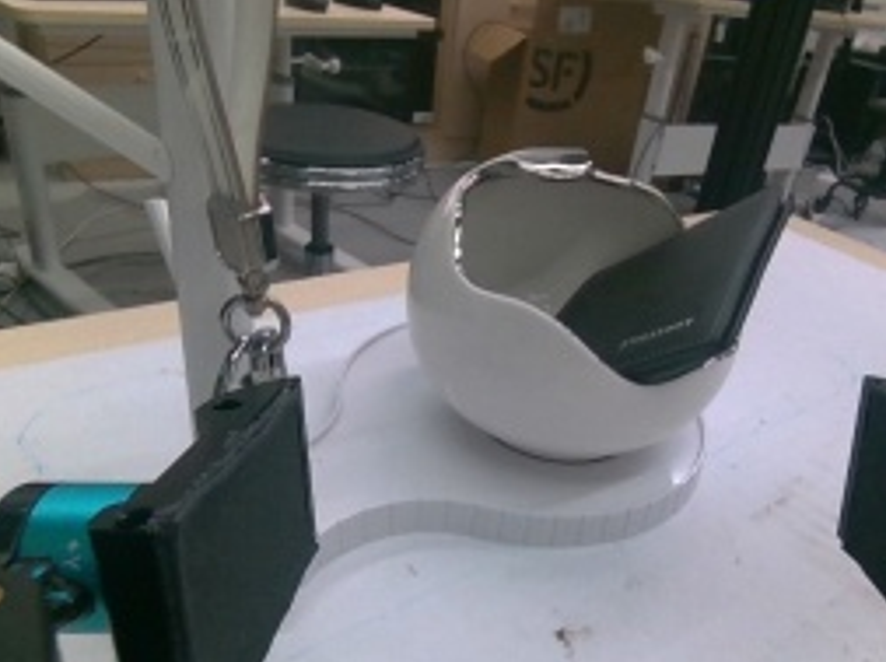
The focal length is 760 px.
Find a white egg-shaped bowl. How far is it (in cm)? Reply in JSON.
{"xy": [541, 348], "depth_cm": 25.7}
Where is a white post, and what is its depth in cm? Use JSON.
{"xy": [208, 169], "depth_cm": 18.7}
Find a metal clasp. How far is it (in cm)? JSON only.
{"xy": [246, 327], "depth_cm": 21.2}
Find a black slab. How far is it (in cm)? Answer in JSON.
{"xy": [670, 288], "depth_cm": 28.4}
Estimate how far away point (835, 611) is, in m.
0.28
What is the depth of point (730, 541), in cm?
30.8
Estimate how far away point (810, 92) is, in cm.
264.7
